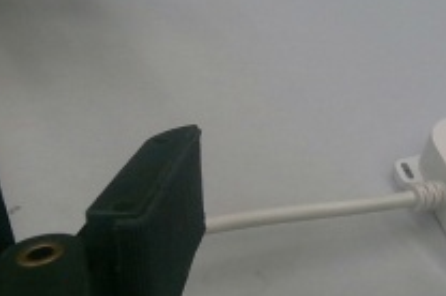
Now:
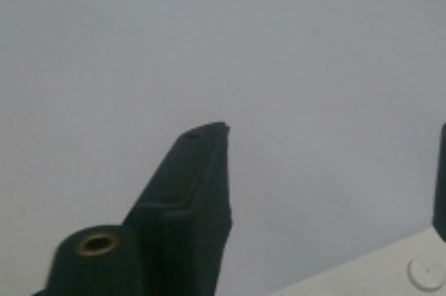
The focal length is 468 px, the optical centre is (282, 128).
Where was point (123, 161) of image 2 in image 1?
[325, 54]
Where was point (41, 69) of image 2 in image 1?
out of view
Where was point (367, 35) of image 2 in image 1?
out of view
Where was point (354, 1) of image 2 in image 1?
out of view
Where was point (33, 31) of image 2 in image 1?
out of view
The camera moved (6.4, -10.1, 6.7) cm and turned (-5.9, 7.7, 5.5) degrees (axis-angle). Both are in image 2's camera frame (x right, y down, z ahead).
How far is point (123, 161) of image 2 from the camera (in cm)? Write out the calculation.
Match in image 1: (325, 54)
Lens distortion: small
Corrected for the turn = (325, 54) rotated by (5.9, -7.7, -5.5) degrees = (252, 3)
Parallax in y = 3 - 161 = -158 px
Pixels from centre = 3 - 128 = -125 px
Depth = (focal length * move down - pixels from centre * move ahead) / parallax = (468 * (-10.1) - (-125) * 6.7) / (-158) = (-4726.8 - (-837.5)) / (-158) = -3889.3 / (-158) = 24.6 cm
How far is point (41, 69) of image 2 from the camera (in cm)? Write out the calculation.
Match in image 1: out of view, so can't triangulate
Estimated depth ~ 27.9 cm
